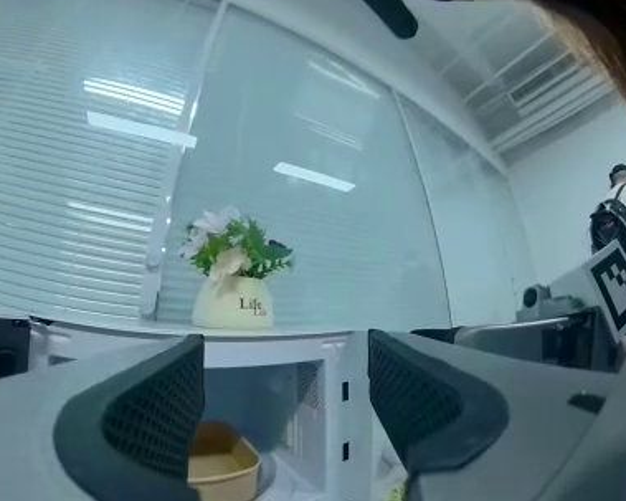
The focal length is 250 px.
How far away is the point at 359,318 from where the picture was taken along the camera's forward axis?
72.8cm

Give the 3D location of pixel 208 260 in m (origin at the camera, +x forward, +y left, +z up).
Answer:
(0.353, 0.154, -0.018)

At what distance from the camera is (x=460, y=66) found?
6.796ft

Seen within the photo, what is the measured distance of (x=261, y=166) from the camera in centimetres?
66.3

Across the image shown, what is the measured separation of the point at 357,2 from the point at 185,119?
215.8 cm

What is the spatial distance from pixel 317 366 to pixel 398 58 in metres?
2.250

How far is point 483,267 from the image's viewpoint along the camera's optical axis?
136.1cm

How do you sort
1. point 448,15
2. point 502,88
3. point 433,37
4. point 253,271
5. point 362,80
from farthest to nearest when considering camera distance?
point 502,88
point 433,37
point 448,15
point 362,80
point 253,271

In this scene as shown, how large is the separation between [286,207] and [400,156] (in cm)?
74.8

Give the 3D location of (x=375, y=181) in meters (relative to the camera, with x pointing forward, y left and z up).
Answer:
(0.948, -0.251, 0.269)

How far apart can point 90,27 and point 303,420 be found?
1.163m

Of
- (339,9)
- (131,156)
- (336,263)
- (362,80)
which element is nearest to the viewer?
(131,156)

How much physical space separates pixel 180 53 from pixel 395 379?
0.959 m

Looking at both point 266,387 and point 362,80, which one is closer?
point 266,387

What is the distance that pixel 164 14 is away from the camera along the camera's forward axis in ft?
1.897

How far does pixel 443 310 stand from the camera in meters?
0.996

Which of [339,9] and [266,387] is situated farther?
[339,9]

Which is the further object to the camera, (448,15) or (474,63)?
(474,63)

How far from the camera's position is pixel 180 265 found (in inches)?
18.83

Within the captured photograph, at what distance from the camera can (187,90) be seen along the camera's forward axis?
575 millimetres

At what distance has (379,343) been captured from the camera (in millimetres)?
91

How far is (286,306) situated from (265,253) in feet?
0.801

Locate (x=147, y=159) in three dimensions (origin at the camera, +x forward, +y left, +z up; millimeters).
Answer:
(483, 388, 206)
